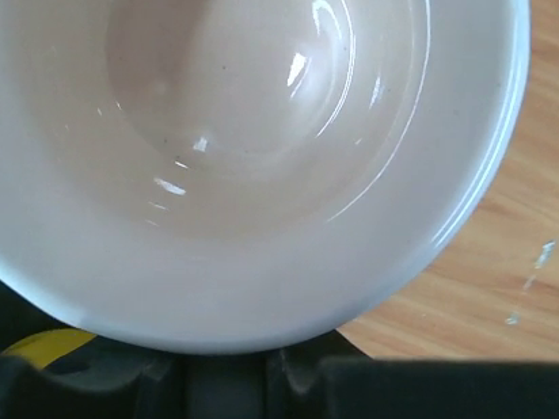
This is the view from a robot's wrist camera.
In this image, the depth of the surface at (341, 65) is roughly 13.8 centimeters.
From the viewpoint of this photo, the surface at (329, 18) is 13.7 centimeters away.
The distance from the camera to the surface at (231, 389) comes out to 8.9 centimeters.
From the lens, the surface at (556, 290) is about 23.4 centimeters away.
